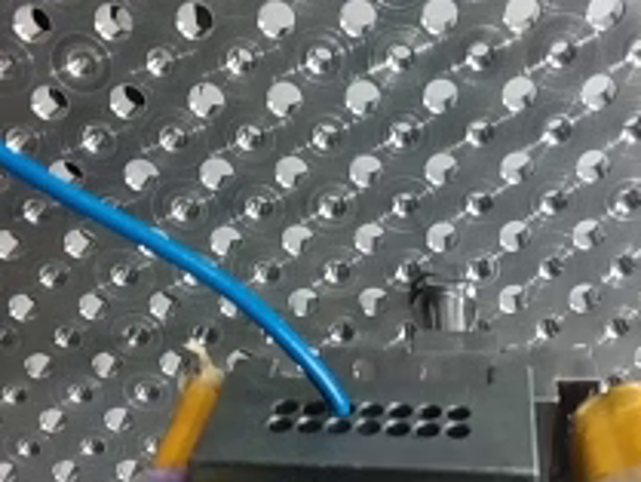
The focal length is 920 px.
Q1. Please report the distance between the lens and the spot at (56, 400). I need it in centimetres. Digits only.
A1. 28.8

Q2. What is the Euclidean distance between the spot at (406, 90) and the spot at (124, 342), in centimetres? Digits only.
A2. 11.2

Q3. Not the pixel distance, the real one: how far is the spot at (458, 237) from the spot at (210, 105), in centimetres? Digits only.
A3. 7.4

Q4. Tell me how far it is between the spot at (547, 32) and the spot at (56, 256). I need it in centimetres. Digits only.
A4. 14.6

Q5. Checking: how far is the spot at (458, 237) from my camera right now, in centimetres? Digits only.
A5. 25.1

